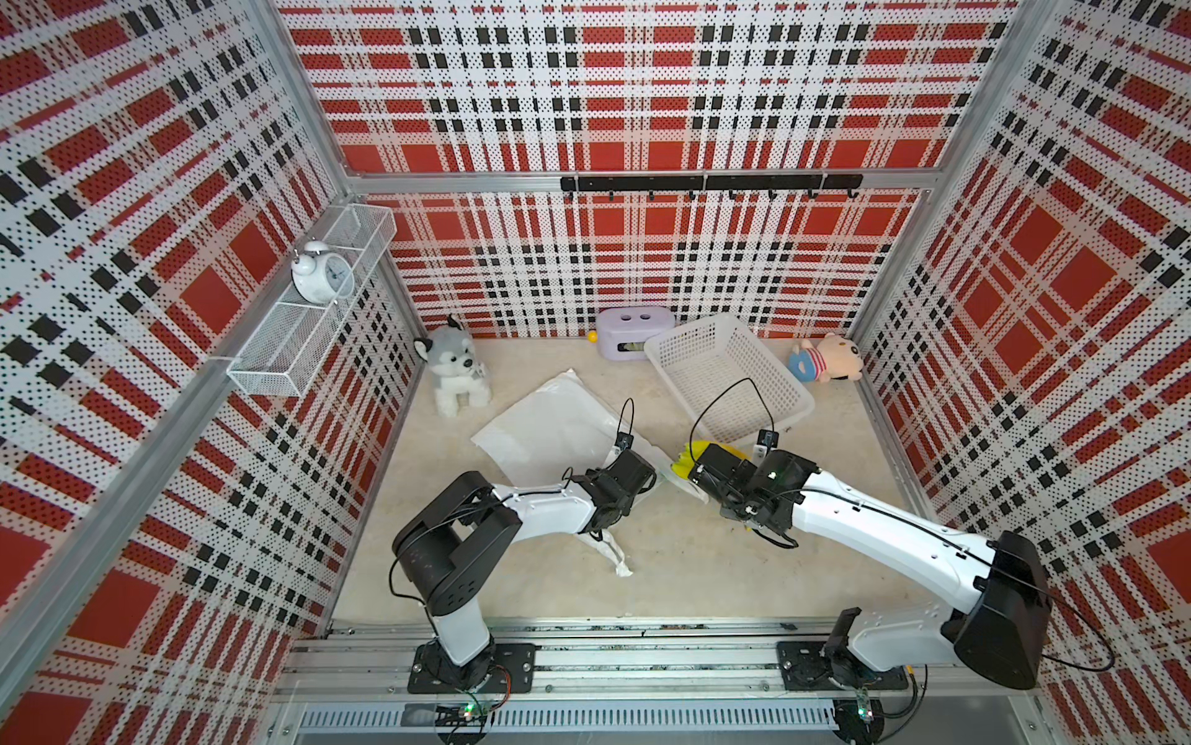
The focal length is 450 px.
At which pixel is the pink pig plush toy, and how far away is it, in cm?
(832, 357), 110.5 cm
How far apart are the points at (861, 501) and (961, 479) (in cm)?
57.7
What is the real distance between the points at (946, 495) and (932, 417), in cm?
16.3
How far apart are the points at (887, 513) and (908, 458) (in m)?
0.702
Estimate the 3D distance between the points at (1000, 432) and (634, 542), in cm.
68.9
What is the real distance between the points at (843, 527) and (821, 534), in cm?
3.6
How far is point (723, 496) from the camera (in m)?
0.616
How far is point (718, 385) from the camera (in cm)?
113.2
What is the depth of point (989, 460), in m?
0.827
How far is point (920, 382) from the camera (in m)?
1.017
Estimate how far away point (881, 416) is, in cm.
114.6
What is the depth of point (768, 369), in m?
1.065
